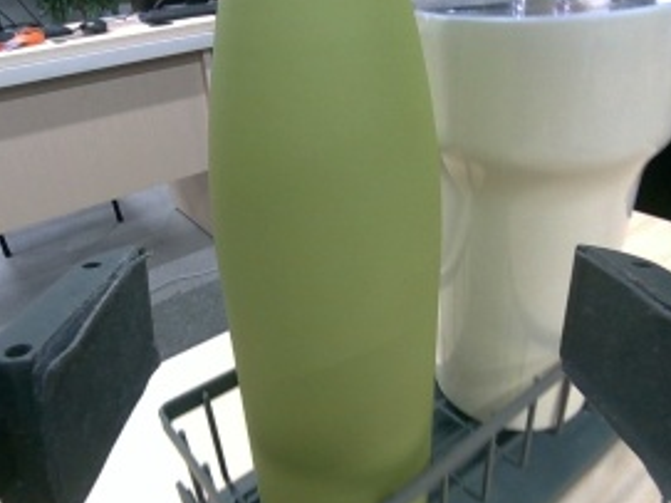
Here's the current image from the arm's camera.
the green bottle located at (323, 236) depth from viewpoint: 12.9 cm.
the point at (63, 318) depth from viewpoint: 7.3 cm.
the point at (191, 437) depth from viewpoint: 33.5 cm.
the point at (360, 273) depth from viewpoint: 13.5 cm.
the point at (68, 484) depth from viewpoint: 7.1 cm.
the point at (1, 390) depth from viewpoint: 6.3 cm.
